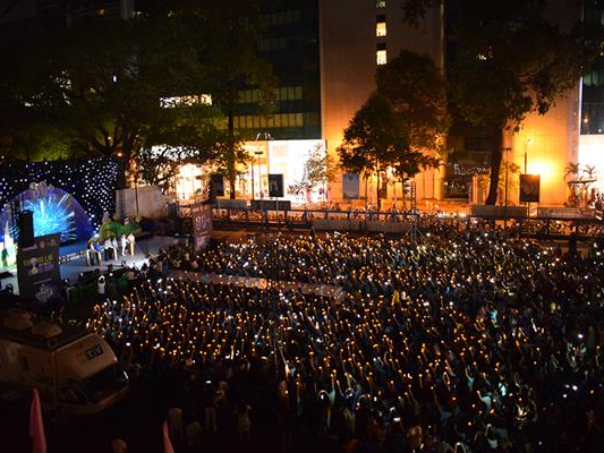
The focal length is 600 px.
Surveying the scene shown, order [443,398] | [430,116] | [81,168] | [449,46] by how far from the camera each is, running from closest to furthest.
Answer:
[443,398], [81,168], [430,116], [449,46]

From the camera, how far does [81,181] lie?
30.0m

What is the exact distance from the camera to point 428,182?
4435 centimetres

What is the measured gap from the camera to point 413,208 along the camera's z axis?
3234 cm

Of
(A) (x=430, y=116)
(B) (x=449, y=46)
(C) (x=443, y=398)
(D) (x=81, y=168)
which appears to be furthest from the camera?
(B) (x=449, y=46)

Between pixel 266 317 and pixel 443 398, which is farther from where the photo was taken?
pixel 266 317

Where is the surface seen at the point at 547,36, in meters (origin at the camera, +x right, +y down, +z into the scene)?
(13.33, -10.29, 32.83)

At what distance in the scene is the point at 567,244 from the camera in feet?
86.2

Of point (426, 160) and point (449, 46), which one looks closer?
point (426, 160)

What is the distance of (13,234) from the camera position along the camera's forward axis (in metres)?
25.6

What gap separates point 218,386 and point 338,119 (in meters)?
37.5

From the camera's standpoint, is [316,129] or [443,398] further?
[316,129]

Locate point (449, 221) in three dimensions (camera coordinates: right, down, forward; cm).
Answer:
(705, -24, 2890)

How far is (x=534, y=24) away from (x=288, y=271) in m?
23.1

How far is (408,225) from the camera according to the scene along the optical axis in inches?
1134

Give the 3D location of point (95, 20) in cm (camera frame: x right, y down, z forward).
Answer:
(-1017, -1014, 2941)

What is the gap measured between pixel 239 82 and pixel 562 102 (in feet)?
81.7

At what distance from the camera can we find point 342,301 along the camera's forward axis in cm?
1552

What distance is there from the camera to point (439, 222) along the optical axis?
2787 centimetres

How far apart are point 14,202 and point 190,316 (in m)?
14.6

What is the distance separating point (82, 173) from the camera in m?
29.9

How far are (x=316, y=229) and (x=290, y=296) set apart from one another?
49.3 ft

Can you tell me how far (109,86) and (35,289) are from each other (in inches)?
587
